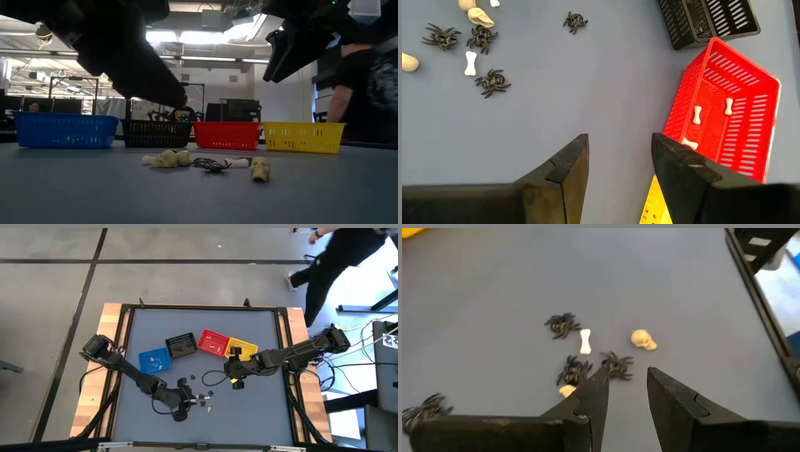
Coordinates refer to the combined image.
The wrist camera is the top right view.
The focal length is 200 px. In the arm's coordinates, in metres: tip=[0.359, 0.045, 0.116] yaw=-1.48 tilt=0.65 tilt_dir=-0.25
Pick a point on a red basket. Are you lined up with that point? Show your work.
Red basket: at (738, 118)
Where the gripper would land if lowered vertically: (582, 154)
Offset right in the image ~ 0.211 m
Offset up in the image ~ 0.049 m
Image right, in the arm's axes = (cos(yaw), sin(yaw)) = (cos(-1.48), sin(-1.48)) = (0.091, -0.996)
Image up, in the arm's axes = (-sin(yaw), cos(yaw)) = (0.996, 0.091)
Move = offset right * image right + offset up * image up = 0.211 * (0.091, -0.996) + 0.049 * (0.996, 0.091) = (0.068, -0.206) m
Goal = tip + move = (0.359, 0.045) + (0.068, -0.206) = (0.427, -0.161) m
Length of the move = sqrt(0.068**2 + (-0.206)**2) = 0.217 m
Lined up (within 0.02 m)? 0.217 >= 0.02, so no
